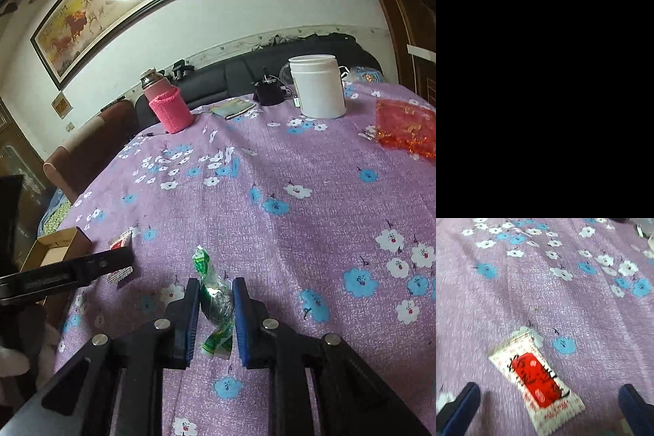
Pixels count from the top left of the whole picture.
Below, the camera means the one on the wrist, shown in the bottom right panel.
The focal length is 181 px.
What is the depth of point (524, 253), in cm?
20.3
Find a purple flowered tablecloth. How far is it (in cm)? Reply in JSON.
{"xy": [539, 284], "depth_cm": 18.3}
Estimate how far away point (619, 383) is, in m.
0.149
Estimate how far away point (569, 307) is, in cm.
17.6
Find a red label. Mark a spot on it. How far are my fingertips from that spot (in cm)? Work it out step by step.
Where the fingertips would meet: pixel (549, 385), depth ≈ 13.1 cm
Red label: pixel (537, 378), depth ≈ 12.1 cm
Ahead = object depth − fingertip depth = 12.1 − 13.1 = -1.0 cm
Right of the fingertips ≈ -0.8 cm
Down from the fingertips ≈ -0.7 cm
Total distance = √(ahead² + right² + down²) = √((-1.0)² + (-0.8)² + (-0.7)²) = 1.5 cm
